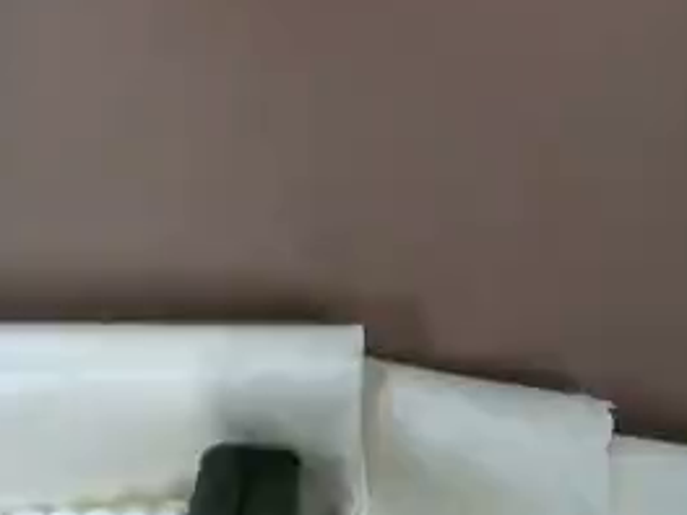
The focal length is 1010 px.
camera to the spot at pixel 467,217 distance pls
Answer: I'd say 16.0 centimeters.
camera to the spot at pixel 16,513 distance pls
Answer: I'd say 16.1 centimeters.
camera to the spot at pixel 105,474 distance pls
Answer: I'd say 15.9 centimeters.
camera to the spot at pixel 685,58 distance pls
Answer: I'd say 15.7 centimeters.
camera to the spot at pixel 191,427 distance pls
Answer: I'd say 15.6 centimeters.
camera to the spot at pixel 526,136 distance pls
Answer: I'd say 15.9 centimeters.
